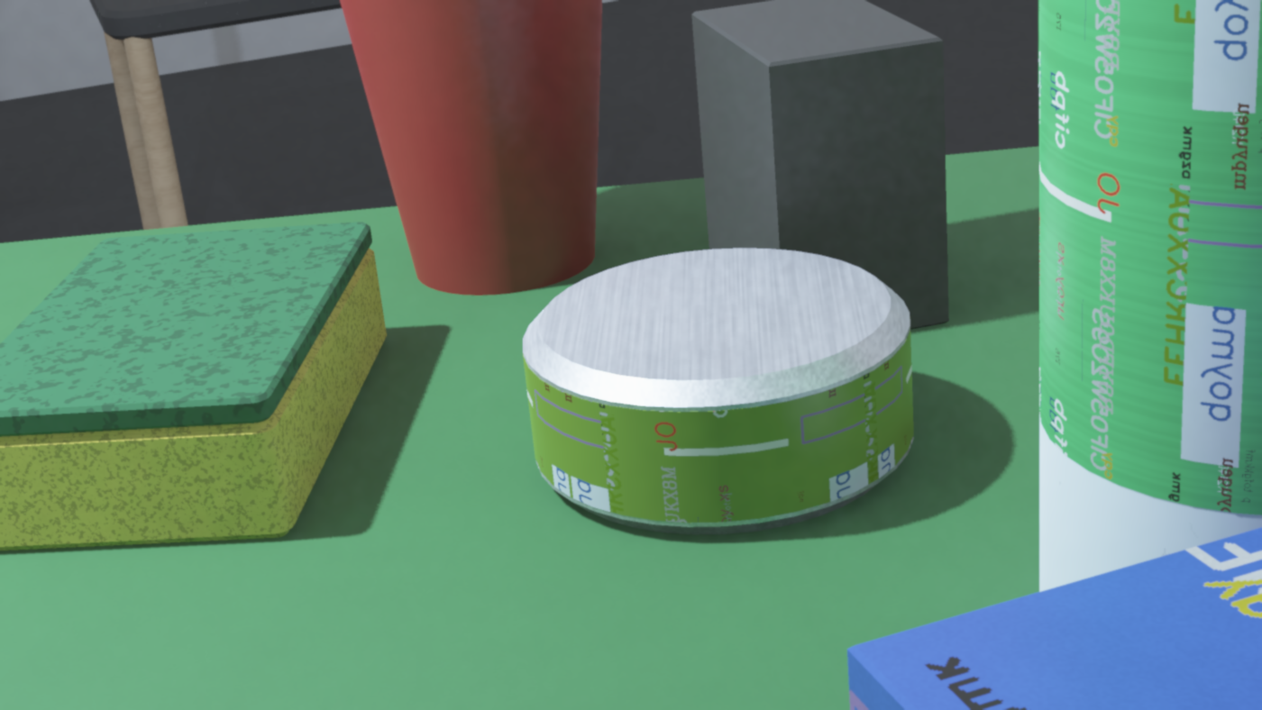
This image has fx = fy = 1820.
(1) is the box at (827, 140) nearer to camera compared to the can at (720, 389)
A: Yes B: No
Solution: B
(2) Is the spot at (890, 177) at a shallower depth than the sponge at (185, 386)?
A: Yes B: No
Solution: B
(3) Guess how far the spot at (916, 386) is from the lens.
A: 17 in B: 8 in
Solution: A
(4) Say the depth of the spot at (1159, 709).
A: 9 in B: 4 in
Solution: A
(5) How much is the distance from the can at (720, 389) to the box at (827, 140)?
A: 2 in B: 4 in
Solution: B
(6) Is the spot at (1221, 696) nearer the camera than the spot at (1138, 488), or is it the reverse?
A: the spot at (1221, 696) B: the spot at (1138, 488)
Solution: A
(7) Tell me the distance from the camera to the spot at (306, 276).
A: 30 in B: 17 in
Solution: B
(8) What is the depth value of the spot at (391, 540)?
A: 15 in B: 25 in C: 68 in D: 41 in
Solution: A
